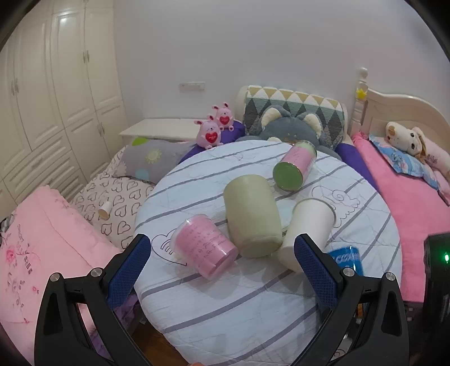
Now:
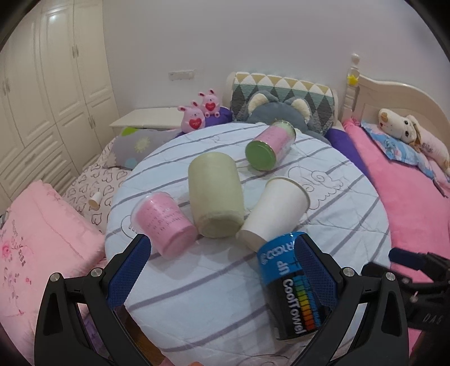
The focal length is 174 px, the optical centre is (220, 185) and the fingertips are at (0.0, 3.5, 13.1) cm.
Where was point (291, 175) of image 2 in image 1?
[314, 194]
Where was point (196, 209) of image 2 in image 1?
[238, 231]
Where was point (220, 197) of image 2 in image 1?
[263, 220]
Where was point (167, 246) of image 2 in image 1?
[214, 269]
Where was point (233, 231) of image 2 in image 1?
[271, 251]
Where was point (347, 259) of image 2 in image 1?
[366, 272]
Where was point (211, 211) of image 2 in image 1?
[256, 234]
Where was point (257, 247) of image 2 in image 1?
[293, 265]
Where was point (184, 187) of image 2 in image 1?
[215, 207]
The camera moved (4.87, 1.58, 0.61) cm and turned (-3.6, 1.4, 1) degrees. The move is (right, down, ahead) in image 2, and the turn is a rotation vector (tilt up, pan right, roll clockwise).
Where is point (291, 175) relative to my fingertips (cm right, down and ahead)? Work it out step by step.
Match in image 1: (314, 194)
Lens distortion: too large to triangulate
Depth ≈ 32.4 cm
Right of the camera ≈ 13.9 cm
Down from the camera ≈ -2.0 cm
Offset = (right, down, depth) - fingertips = (13.9, -2.0, 32.4) - (0.0, 3.5, 13.1) = (13.9, -5.5, 19.3) cm
Between the fingers? no
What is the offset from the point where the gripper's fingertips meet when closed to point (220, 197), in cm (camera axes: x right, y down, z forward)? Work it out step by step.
Match in image 1: (263, 220)
Lens distortion: small
With the camera's turn undone = (263, 220) rotated by (3.6, -1.4, -1) degrees = (259, 208)
Disparity in x = 259 - 220 = 39 px
Pixels from centre = 259 - 220 = 39 px
Depth = (focal length × move right - pixels from centre × move ahead) / disparity = (174 × 4.87 - 39 × 0.61) / 39 = (847.38 - 23.79) / 39 = 823.59 / 39 = 21.1 cm
Right of the camera = (x - centre x) × depth / focal length = (220 - 220) × 21.1 / 174 = 0.0 cm
Down from the camera = (y - centre y) × depth / focal length = (197 - 185) × 21.1 / 174 = 1.5 cm
Offset = (right, down, depth) - fingertips = (0.0, 1.5, 21.1) - (0.0, 3.5, 13.1) = (0.0, -2.0, 8.0) cm
Between the fingers? no
